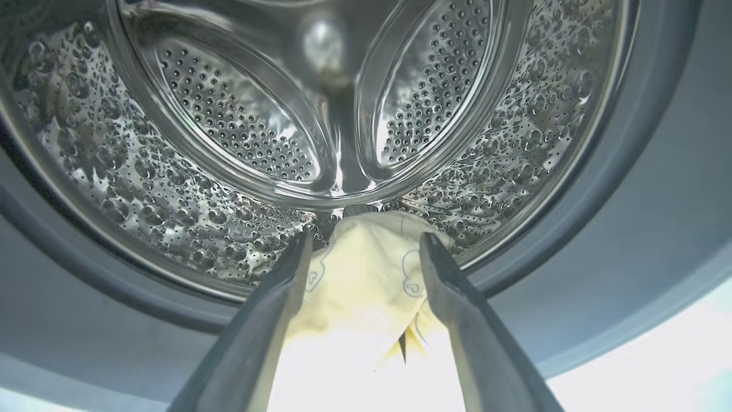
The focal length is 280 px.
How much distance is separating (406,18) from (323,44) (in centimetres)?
10.7

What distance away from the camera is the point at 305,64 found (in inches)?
14.07

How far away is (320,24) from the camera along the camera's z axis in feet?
1.09

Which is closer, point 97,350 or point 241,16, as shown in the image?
point 97,350

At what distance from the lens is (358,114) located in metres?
0.39

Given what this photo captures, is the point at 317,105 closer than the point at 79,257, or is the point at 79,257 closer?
the point at 79,257

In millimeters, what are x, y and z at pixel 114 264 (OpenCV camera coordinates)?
(-182, 33, 196)

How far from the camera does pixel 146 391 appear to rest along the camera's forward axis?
15.3 centimetres

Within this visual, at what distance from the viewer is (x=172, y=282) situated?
21.5 centimetres

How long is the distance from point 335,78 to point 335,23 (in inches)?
2.42

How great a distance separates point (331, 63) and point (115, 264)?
0.32 meters

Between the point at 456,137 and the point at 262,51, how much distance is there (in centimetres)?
27.0

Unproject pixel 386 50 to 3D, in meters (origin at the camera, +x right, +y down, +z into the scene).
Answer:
(0.027, -0.217, 0.357)

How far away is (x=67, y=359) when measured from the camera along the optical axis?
0.14 metres

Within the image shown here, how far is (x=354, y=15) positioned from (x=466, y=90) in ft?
0.54

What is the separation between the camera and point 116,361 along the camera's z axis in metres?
0.15

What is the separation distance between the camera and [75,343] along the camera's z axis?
0.14 m

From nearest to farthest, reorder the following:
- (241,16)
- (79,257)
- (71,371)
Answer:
(71,371), (79,257), (241,16)

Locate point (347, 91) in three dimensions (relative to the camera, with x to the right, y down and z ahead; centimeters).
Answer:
(-2.4, -17.2, 37.7)

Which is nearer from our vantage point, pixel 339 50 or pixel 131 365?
pixel 131 365

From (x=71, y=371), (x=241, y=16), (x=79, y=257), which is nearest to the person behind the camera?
(x=71, y=371)

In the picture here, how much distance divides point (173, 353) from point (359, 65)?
0.36m

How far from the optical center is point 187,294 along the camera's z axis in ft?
0.70
